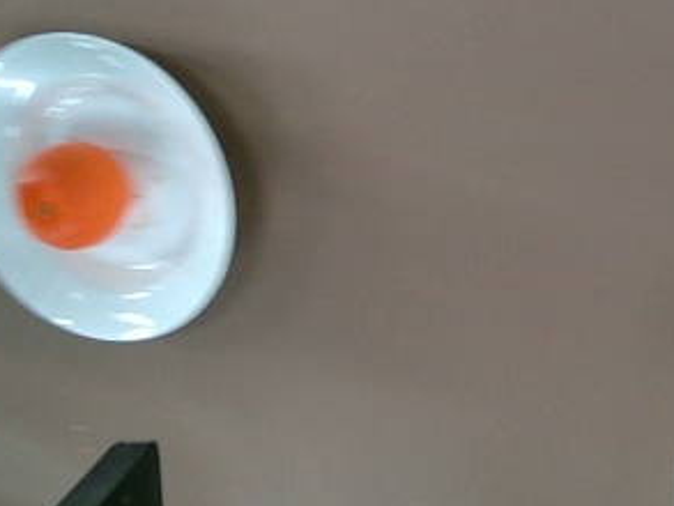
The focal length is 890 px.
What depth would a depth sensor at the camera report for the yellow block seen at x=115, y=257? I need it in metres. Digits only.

Not found.

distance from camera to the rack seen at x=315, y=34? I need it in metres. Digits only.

No rack in view.

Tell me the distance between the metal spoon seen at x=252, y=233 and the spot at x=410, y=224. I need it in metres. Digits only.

Not in frame.

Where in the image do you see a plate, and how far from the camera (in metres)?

x=173, y=258, 0.668 m

